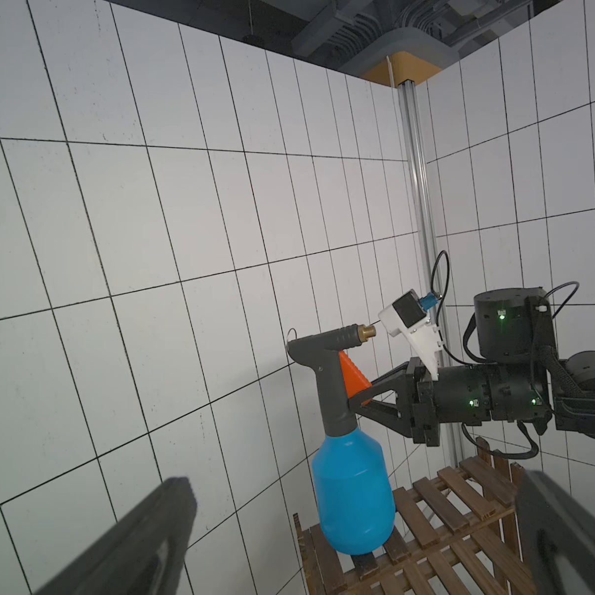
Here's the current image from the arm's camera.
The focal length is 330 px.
tcp to the blue bottle at (355,494) along the approach axis, how far
Measure in inches. Reply in plain English.
Ignoring sideways offset, the blue bottle at (355,494) is ahead of the fingertips along the approach axis by 7in.
how far to strafe and how far to raise or lower to aim at the blue bottle at (355,494)
Measure in inches. Reply in plain English.
The horizontal and vertical correction to target the blue bottle at (355,494) is 1in right and 10in down.
